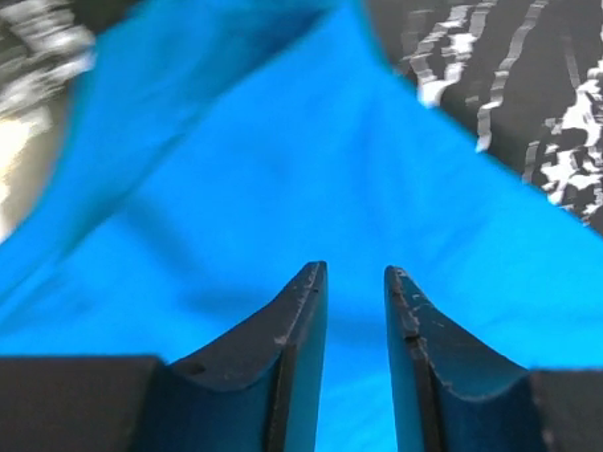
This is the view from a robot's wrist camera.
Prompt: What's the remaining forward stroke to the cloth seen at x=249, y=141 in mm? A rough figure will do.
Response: 86

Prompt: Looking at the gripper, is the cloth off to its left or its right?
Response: left

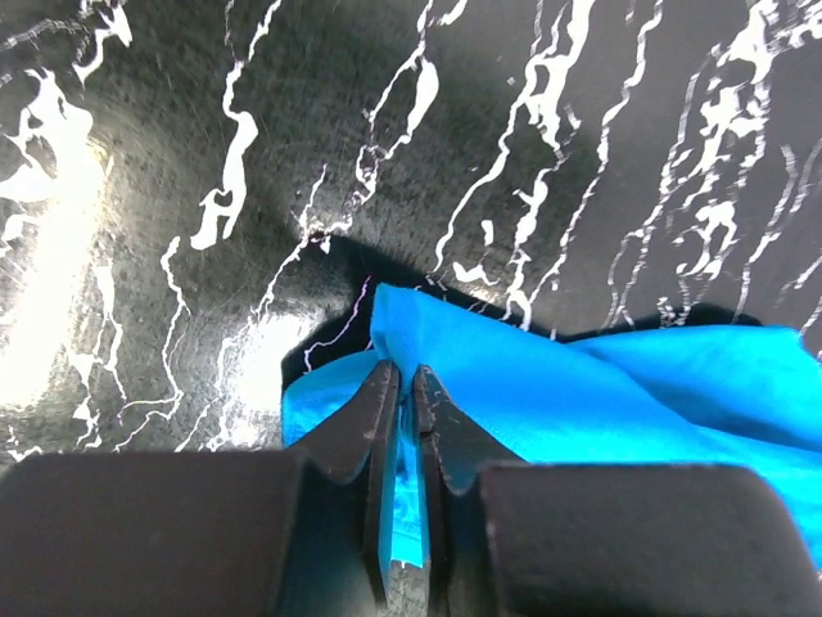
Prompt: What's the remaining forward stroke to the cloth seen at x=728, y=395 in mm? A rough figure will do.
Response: 62

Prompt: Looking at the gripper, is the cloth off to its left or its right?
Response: right

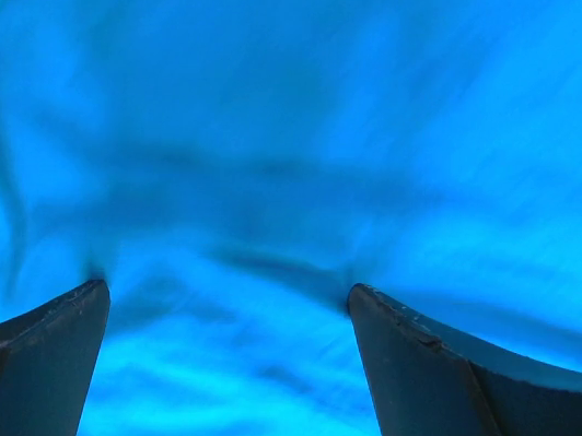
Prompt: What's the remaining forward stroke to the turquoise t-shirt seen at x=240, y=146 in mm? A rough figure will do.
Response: 28

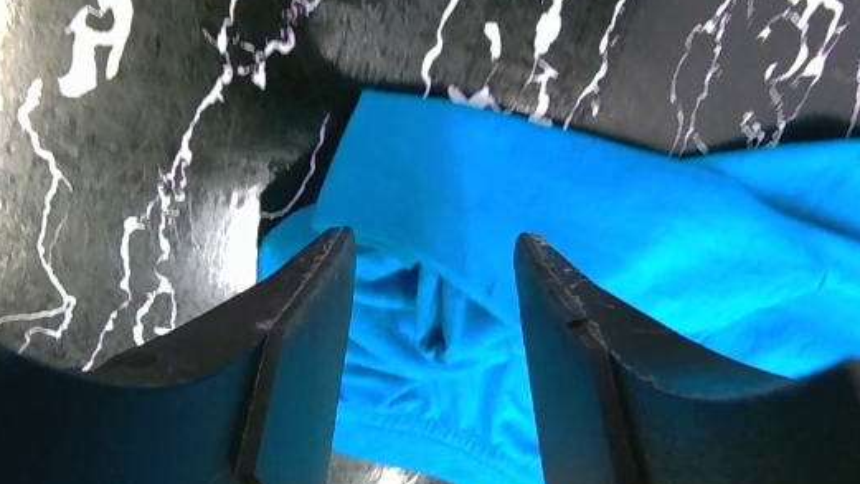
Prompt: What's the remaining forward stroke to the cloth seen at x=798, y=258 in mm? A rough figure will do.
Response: 46

